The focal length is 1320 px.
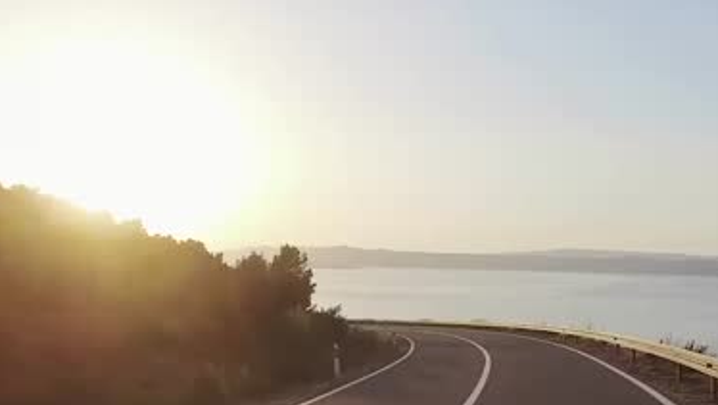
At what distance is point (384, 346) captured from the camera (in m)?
48.1

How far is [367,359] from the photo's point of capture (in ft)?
131

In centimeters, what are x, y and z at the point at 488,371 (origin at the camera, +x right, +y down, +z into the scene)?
(316, 412, 3186)

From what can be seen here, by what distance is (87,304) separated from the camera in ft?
97.8

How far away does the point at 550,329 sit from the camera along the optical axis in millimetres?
58048

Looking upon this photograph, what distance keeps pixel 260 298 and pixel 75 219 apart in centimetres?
708

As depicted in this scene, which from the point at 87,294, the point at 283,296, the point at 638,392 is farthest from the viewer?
the point at 283,296

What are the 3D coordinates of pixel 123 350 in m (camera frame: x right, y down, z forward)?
(-4.85, 3.08, 27.74)

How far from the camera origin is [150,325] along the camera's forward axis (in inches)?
1214

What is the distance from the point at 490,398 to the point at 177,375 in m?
6.80

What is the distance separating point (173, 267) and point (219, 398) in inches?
621

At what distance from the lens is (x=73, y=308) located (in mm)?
28764

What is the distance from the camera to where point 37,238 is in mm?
32896

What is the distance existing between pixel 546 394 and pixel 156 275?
56.5 ft

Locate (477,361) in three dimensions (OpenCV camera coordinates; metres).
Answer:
(3.29, 4.45, 36.51)

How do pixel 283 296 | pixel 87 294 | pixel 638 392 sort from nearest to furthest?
1. pixel 638 392
2. pixel 87 294
3. pixel 283 296

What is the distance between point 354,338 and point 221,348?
13320mm

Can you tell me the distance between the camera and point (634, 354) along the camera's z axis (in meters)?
37.5

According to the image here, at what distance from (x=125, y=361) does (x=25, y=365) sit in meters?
4.14

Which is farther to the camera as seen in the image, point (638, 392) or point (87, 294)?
point (87, 294)

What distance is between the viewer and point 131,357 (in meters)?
27.5
